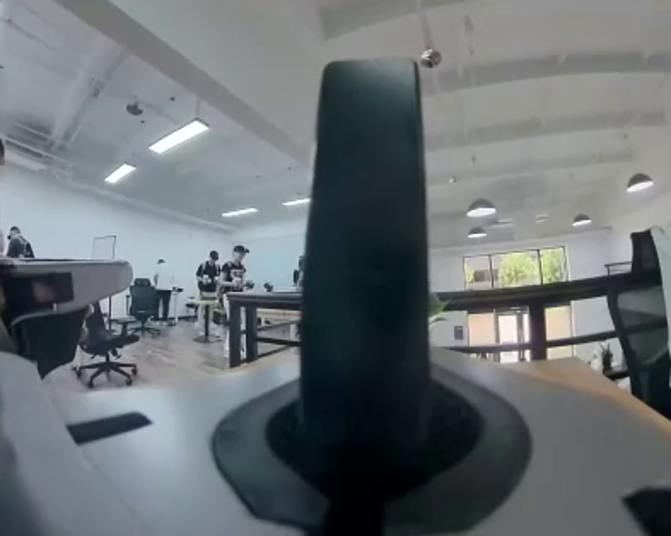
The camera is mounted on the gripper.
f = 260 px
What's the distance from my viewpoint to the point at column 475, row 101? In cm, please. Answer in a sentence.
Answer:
Along the camera's viewing axis, the point at column 475, row 101 is 280.1cm out.
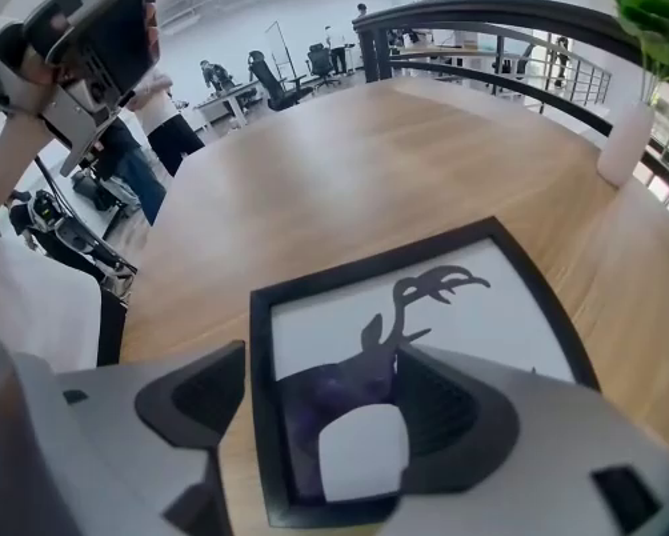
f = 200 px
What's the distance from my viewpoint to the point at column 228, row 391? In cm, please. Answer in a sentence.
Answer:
Along the camera's viewing axis, the point at column 228, row 391 is 6.9cm out.
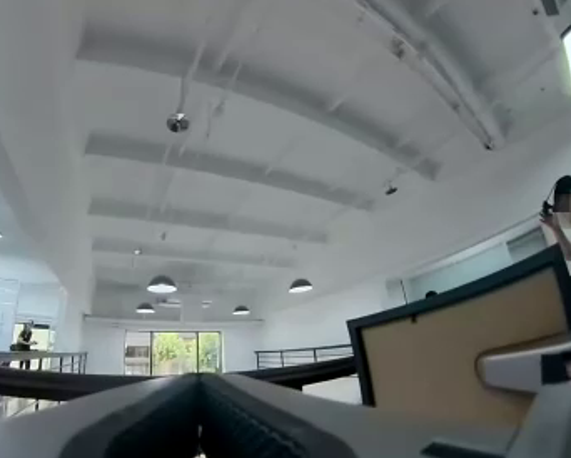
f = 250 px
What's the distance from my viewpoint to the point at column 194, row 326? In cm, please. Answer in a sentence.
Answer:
Along the camera's viewing axis, the point at column 194, row 326 is 523.5cm out.
